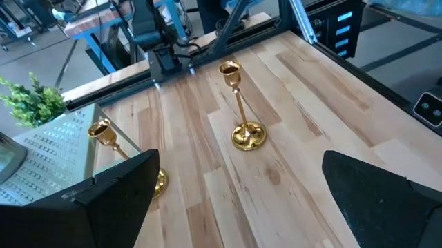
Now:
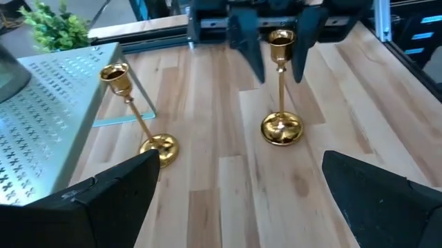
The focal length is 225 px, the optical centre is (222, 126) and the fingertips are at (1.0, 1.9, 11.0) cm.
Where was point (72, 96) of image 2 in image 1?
[69, 156]
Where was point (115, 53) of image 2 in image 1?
[95, 112]
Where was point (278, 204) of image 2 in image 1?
[260, 196]
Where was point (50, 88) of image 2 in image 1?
[48, 155]
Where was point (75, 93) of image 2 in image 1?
[71, 153]
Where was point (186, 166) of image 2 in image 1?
[178, 189]
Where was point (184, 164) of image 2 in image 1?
[176, 187]
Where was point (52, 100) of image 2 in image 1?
[53, 164]
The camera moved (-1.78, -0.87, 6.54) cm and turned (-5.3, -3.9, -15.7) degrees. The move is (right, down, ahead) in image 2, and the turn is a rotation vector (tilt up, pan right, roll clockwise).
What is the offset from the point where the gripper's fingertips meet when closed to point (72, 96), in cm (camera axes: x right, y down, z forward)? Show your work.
Same point in image 1: (69, 156)
Lens distortion: small
Corrected for the turn = (69, 156) rotated by (5.3, 3.9, 15.7) degrees = (91, 96)
Disparity in x = 91 - 72 = 19 px
Pixels from centre = 91 - 222 = -131 px
Depth = (focal length · move right - pixels from centre · move ahead) / disparity = (225 · (-1.78) - (-131) · 6.54) / 19 = (-400.5 - (-856.74)) / 19 = 456.24 / 19 = 24.0 cm
Right of the camera ≈ -16.2 cm
Down from the camera ≈ -3.2 cm
From the fingertips = (right, down, depth) - fingertips = (-16.2, -3.2, 24.0) - (1.0, 1.9, 11.0) = (-17.2, -5.1, 13.0) cm
Between the fingers? no
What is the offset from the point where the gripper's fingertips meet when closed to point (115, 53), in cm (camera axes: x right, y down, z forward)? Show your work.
Same point in image 1: (95, 112)
Lens distortion: small
Corrected for the turn = (95, 112) rotated by (5.3, 3.9, 15.7) degrees = (123, 61)
Disparity in x = 123 - 115 = 8 px, too small to triangulate
Estimated depth ≈ 29.8 cm
Right of the camera ≈ -14.3 cm
Down from the camera ≈ -9.8 cm
From the fingertips = (right, down, depth) - fingertips = (-14.3, -9.8, 29.8) - (1.0, 1.9, 11.0) = (-15.3, -11.7, 18.8) cm
Between the fingers? no
